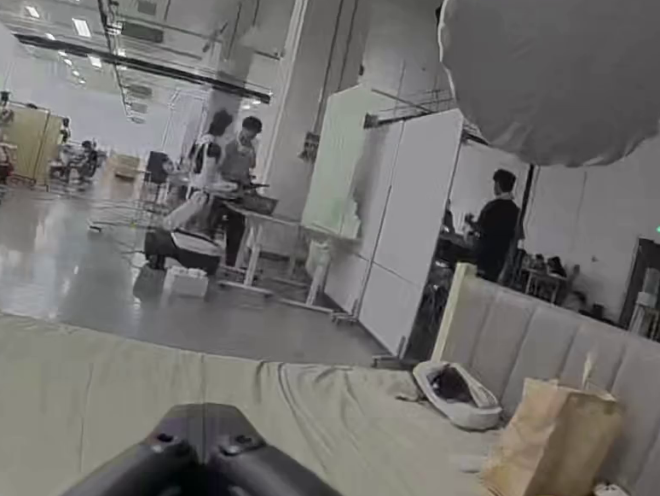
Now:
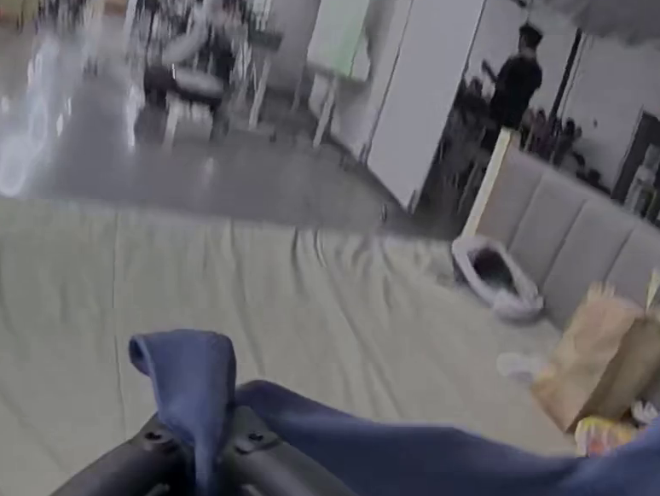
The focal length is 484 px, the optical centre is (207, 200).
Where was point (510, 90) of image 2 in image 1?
[490, 233]
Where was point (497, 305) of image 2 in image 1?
[454, 414]
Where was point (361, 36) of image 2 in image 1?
[351, 196]
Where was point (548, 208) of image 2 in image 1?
[503, 323]
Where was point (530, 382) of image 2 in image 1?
[480, 474]
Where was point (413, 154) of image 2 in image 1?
[400, 304]
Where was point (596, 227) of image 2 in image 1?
[550, 332]
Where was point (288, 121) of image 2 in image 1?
[284, 283]
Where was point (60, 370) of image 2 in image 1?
[33, 437]
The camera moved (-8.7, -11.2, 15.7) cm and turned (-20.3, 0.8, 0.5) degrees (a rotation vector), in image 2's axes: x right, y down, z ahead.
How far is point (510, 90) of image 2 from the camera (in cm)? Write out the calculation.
Same point in image 1: (490, 233)
Lens distortion: too large to triangulate
Estimated depth ≈ 373.5 cm
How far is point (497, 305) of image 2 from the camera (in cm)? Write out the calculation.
Same point in image 1: (454, 414)
Lens distortion: too large to triangulate
Estimated depth ≈ 101.9 cm
